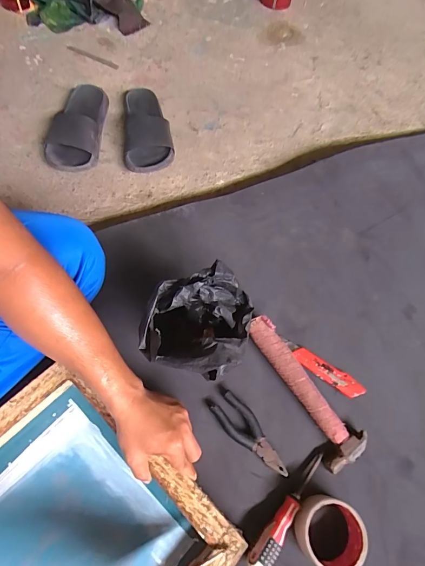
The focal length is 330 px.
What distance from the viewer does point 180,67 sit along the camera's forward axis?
91.0cm

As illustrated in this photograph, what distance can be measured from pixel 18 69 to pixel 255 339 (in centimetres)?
86.3

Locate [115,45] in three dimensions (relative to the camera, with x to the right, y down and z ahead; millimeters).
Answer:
(-260, -641, 888)

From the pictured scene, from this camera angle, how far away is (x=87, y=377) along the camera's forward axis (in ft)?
1.406

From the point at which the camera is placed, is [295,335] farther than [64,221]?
Yes

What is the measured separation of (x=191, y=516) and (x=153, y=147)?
2.305 ft

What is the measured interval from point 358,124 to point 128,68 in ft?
2.071

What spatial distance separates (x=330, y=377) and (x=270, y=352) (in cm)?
11.3

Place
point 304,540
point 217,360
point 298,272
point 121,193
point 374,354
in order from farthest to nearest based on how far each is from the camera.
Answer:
point 121,193 → point 298,272 → point 374,354 → point 304,540 → point 217,360

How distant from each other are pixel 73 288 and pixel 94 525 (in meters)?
0.332

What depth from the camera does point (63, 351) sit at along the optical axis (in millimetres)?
417

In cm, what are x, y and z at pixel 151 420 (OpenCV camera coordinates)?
(-8.2, 18.5, 44.2)

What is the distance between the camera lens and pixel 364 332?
0.605 m

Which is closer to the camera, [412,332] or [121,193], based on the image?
[412,332]

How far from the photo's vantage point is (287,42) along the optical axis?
1006 mm

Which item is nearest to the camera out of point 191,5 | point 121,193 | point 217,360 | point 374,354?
point 217,360

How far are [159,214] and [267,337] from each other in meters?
0.325

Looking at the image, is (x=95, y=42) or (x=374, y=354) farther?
(x=95, y=42)

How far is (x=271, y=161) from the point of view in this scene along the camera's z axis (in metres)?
0.816

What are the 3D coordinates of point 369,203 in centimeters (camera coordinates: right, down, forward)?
(33.4, -16.9, 70.5)

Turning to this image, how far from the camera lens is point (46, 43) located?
2.792 ft

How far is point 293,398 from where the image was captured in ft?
1.808

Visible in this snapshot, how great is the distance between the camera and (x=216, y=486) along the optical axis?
19.58 inches
